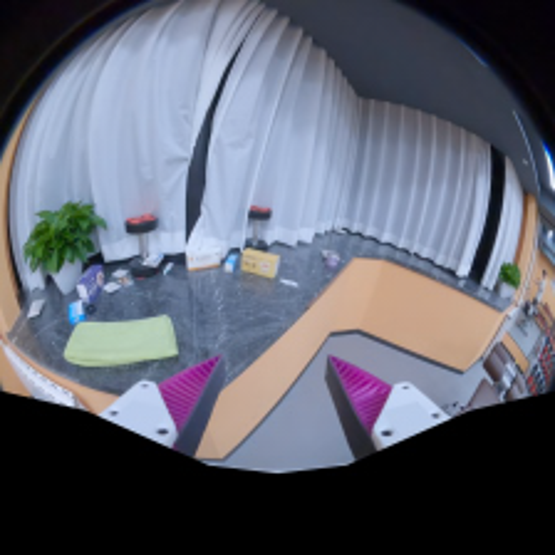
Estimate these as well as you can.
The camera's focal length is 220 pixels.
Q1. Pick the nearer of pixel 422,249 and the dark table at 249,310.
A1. The dark table at 249,310

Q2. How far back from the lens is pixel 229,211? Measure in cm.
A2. 101.8 centimetres

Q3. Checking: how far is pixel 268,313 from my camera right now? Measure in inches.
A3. 31.4 inches

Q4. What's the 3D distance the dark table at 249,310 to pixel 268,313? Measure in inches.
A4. 2.9 inches

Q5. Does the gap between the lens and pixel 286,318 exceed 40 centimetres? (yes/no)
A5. Yes

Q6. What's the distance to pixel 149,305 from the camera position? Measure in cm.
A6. 71.0 centimetres

